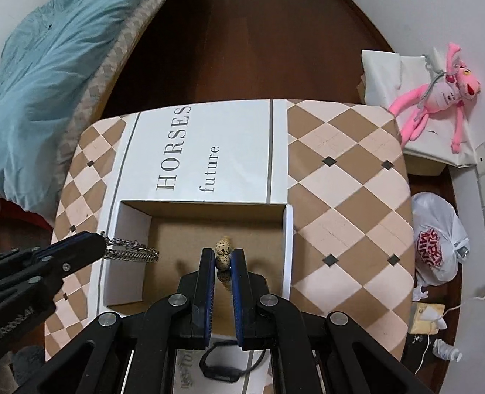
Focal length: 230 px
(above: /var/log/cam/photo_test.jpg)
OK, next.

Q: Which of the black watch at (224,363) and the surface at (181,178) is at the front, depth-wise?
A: the black watch at (224,363)
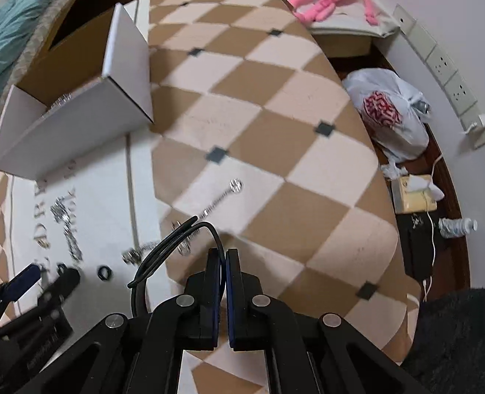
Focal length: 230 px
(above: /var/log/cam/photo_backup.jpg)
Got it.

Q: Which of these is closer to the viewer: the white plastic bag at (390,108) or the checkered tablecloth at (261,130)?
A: the checkered tablecloth
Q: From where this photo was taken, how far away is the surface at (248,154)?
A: 161 millimetres
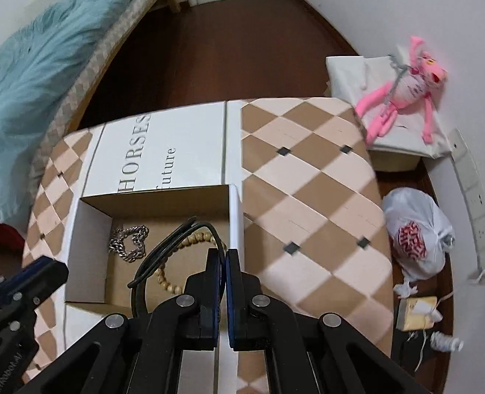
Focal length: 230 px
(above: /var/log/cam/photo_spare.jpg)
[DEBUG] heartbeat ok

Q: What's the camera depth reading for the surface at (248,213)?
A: 251 millimetres
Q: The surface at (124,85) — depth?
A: 1094 millimetres
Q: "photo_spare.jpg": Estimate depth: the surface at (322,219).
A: 239 millimetres
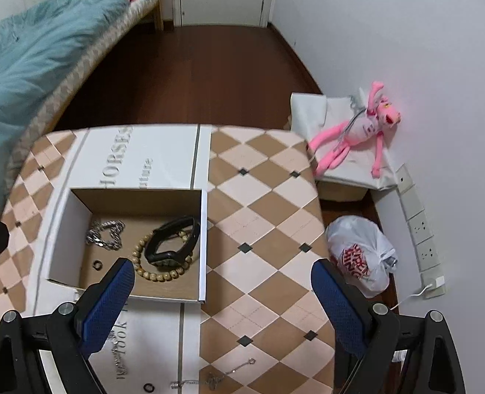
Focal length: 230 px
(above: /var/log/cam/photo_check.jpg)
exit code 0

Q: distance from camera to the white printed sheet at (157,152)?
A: 347 millimetres
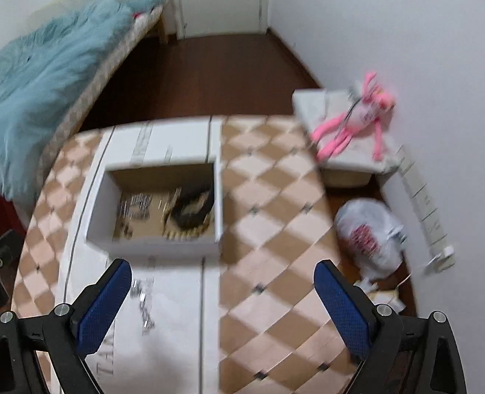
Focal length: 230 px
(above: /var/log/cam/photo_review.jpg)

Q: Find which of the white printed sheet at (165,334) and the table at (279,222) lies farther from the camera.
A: the table
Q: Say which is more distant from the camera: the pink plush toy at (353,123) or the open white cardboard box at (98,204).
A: the pink plush toy
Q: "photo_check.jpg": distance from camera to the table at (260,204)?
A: 323 millimetres
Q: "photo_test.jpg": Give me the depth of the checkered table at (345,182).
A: 257 millimetres
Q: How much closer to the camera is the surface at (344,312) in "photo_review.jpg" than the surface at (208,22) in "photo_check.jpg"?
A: 1647 millimetres
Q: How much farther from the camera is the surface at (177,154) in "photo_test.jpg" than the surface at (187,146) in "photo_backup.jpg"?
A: 138 millimetres
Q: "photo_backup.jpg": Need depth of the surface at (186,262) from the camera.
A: 152 millimetres
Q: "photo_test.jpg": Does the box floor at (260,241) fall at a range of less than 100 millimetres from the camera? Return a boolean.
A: false
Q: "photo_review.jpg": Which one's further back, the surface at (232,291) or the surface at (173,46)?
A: the surface at (173,46)
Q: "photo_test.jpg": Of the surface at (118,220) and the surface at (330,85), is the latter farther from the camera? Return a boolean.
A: true
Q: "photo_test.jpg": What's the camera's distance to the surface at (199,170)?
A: 293 millimetres
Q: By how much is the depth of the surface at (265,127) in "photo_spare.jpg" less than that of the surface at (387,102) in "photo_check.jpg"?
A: 303 millimetres
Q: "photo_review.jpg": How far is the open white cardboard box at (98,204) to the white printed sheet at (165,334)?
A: 200 millimetres
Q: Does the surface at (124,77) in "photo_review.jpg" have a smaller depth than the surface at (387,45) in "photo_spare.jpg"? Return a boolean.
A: false
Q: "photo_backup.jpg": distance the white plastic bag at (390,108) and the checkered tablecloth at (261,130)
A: 446 millimetres
